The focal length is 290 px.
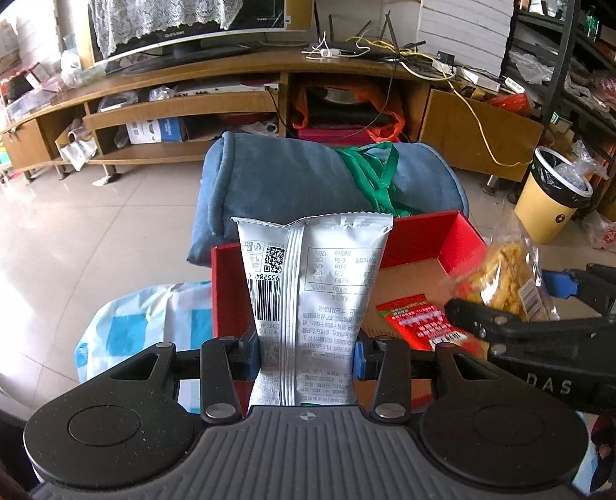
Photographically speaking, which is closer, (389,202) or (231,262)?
(231,262)

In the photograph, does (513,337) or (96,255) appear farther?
(96,255)

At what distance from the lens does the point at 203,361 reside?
83mm

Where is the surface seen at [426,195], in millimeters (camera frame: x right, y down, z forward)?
(162, -87, 363)

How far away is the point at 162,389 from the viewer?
0.07m

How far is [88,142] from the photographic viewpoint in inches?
31.35

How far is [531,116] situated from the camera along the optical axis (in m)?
0.65

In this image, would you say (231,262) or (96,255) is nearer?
(231,262)

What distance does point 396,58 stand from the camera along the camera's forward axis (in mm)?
657

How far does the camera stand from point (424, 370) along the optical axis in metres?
0.09

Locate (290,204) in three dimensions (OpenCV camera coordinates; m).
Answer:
(-0.018, -0.058, 0.297)

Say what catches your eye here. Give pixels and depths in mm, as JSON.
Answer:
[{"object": "yellow bin", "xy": [551, 196], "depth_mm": 653}, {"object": "blue-and-white checked cloth", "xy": [154, 319], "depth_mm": 287}, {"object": "red snack packet", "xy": [420, 319], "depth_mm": 261}, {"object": "silver snack packet", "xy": [312, 292], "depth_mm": 117}, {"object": "red box", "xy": [225, 292], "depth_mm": 257}, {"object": "rolled blue blanket", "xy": [293, 184], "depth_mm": 310}]

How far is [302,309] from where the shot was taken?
0.385 feet

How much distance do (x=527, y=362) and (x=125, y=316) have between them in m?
0.37

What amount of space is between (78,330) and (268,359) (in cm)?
70.2

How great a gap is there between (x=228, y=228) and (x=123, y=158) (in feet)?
2.77

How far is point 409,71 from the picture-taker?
0.62 m

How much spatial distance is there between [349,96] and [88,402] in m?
0.91
